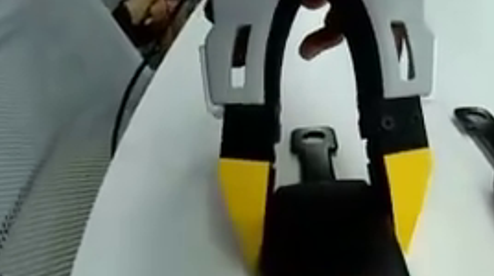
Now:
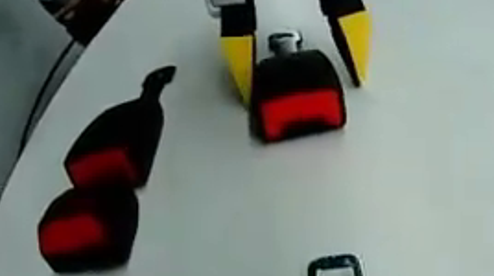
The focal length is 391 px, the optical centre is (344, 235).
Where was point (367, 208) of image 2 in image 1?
out of view
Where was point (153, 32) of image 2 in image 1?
hidden
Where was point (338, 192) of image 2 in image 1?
out of view
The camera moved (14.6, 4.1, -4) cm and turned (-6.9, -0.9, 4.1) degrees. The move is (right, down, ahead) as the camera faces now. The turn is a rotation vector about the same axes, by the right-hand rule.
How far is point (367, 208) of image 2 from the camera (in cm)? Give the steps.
Same point in image 1: out of view, so can't triangulate
Depth by eye ~ 19.2 cm
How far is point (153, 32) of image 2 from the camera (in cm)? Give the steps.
Same point in image 1: hidden, so can't triangulate
Depth by eye ~ 39.8 cm
